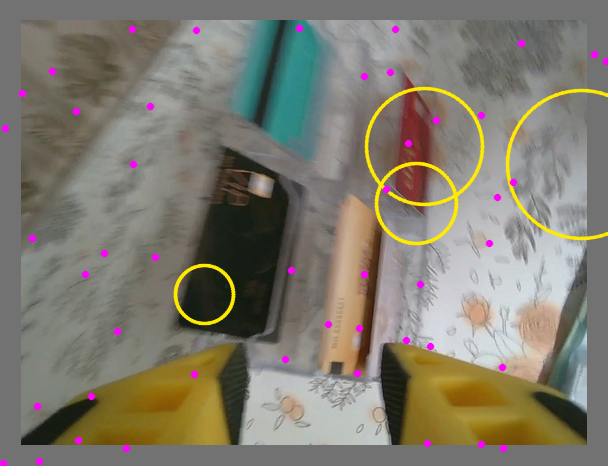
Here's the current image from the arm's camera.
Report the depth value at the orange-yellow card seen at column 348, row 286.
17.7 centimetres.
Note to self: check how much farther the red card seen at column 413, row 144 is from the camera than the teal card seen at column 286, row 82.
4.3 centimetres.
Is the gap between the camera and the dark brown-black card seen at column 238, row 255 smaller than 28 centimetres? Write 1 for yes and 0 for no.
1
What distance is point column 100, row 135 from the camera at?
33.1 centimetres.
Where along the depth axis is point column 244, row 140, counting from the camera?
29.7 centimetres.
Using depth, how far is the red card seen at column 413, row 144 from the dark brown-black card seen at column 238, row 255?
14.3 centimetres.
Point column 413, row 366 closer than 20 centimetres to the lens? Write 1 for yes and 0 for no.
1
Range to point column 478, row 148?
25.7 centimetres.
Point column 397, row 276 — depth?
22.0 centimetres.
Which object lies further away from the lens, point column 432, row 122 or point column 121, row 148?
Point column 121, row 148.
